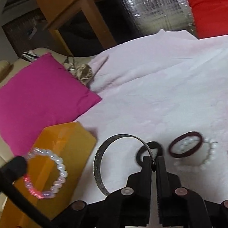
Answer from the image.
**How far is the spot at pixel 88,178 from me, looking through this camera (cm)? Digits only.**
27.7

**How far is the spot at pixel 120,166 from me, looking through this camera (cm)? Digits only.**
25.9

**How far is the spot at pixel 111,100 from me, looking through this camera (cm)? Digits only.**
48.6

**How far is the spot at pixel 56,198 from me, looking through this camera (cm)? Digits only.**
24.4

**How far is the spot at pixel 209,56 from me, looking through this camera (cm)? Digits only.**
36.6

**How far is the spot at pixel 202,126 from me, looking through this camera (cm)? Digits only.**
21.8

